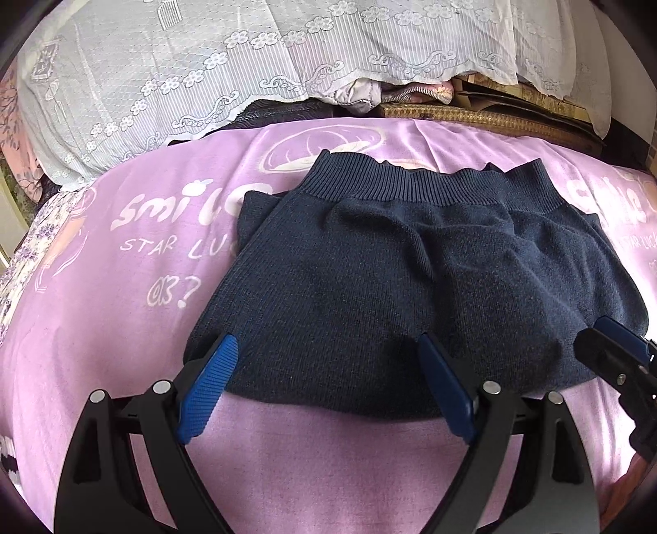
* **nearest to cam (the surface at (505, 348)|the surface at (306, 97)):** the surface at (505, 348)
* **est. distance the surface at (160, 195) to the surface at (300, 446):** 32.9 centimetres
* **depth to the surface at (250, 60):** 36.0 centimetres
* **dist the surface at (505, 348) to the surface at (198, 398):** 13.3 centimetres
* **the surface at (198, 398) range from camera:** 7.2 centimetres
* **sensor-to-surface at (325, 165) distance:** 22.3 centimetres
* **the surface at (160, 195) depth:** 27.5 centimetres
